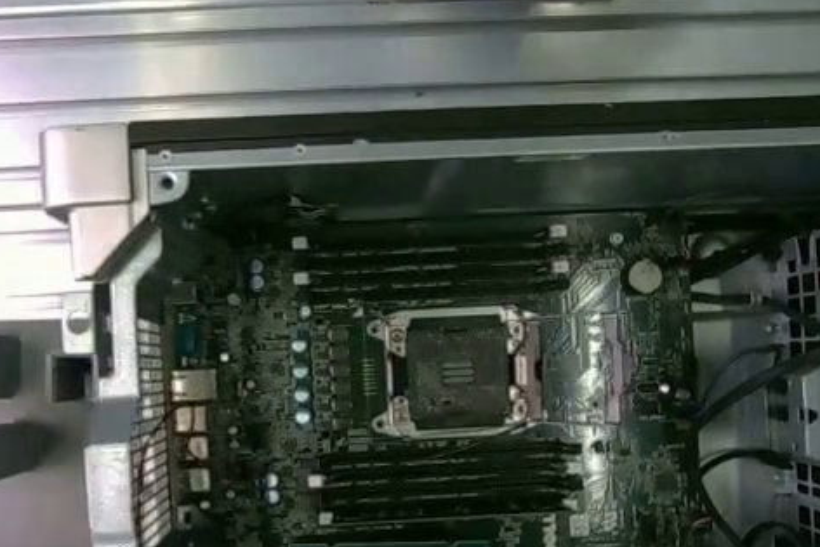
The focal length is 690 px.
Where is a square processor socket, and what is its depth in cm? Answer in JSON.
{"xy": [462, 370], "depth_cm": 40.9}
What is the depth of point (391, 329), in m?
0.407
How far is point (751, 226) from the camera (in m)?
0.429
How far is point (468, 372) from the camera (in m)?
0.409
